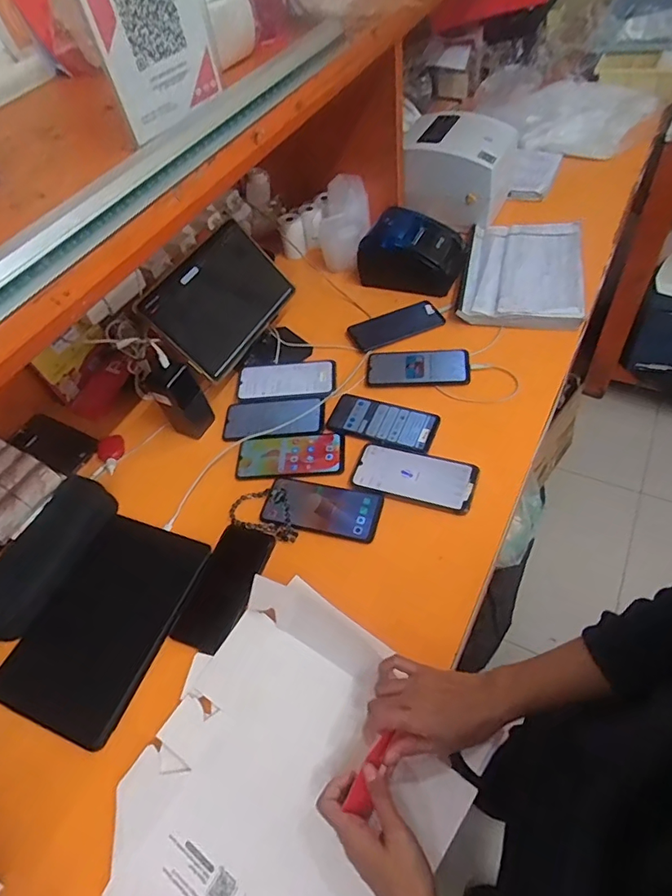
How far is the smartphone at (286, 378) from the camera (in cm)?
84.8
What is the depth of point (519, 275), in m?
0.892
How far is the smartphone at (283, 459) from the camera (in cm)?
76.1
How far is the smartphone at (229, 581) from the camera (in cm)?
65.9
